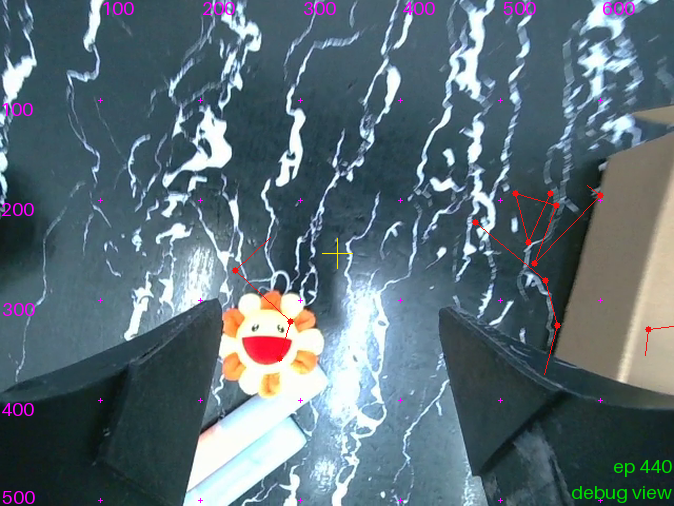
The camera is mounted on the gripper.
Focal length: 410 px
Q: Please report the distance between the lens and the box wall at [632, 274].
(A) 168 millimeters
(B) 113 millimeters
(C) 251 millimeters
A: (C) 251 millimeters
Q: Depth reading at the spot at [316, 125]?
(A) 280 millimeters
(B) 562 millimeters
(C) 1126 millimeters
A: (A) 280 millimeters
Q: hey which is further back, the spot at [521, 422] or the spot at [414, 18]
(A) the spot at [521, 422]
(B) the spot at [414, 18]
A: (B) the spot at [414, 18]
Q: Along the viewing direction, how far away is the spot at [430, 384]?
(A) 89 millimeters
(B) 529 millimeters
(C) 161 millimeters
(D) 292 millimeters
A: (D) 292 millimeters
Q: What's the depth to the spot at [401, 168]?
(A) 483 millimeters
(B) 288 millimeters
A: (B) 288 millimeters
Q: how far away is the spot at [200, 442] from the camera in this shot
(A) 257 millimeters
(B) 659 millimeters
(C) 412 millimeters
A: (A) 257 millimeters
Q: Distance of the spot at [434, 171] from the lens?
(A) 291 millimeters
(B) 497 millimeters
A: (A) 291 millimeters
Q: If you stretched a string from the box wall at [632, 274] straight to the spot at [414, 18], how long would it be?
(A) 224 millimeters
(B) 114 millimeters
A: (A) 224 millimeters
